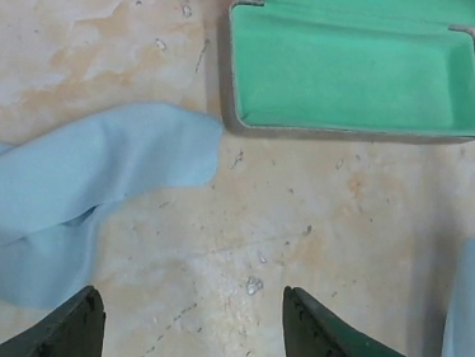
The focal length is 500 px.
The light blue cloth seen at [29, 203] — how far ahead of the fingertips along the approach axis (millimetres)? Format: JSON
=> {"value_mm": 64}
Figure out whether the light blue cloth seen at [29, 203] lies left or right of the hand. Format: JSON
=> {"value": "left"}
